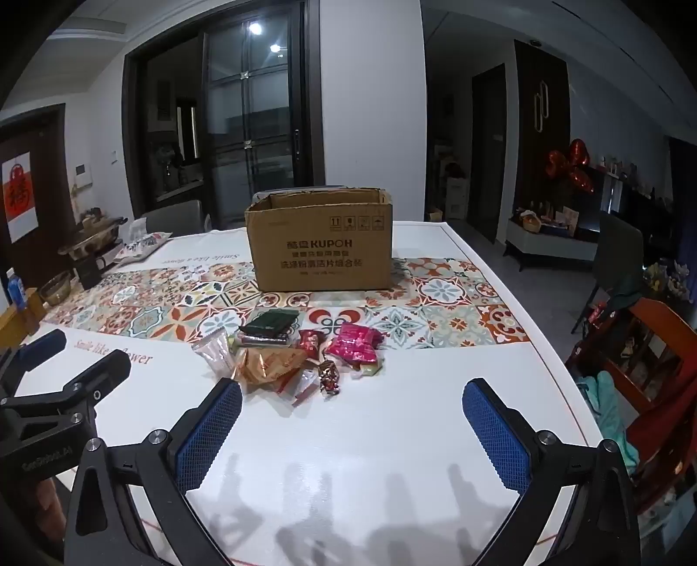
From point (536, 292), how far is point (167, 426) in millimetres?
2329

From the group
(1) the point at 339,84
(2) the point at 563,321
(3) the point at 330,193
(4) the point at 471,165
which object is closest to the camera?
(3) the point at 330,193

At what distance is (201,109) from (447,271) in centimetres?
188.7

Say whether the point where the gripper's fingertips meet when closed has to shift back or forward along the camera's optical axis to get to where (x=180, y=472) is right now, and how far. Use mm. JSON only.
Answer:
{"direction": "back", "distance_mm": 76}

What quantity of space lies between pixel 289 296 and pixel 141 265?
0.598 metres

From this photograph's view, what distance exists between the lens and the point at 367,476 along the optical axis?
20.2cm

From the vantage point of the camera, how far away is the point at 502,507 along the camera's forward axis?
0.511 ft

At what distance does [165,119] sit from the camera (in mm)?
1862

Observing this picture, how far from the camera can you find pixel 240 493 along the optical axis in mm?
180

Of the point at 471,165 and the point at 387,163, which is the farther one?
the point at 471,165

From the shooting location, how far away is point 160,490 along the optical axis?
0.041m

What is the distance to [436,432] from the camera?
235 millimetres

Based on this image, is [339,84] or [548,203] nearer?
[339,84]

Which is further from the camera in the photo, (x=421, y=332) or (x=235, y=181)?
(x=235, y=181)

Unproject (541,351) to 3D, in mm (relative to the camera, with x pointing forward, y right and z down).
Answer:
(310, 270, 73)

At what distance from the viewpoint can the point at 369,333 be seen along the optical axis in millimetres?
323

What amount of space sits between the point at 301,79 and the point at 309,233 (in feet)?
4.831

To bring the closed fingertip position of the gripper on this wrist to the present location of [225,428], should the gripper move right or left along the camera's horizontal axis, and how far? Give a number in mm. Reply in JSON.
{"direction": "left", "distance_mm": 50}

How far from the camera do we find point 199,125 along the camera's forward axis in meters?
1.323

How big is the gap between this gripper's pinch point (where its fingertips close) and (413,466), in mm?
150

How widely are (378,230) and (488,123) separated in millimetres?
3245

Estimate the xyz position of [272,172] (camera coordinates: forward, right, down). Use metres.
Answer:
(1.544, -0.514, -0.824)

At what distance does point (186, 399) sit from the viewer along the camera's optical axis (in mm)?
266

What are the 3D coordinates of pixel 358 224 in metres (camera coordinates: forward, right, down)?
(0.394, 0.009, -0.115)

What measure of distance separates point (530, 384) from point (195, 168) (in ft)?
13.196

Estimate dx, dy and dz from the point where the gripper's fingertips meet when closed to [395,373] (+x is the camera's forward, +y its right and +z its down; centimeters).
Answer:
(17.6, 5.0, 5.0)

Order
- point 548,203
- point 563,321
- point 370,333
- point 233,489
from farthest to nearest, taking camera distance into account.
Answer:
point 548,203 → point 563,321 → point 370,333 → point 233,489
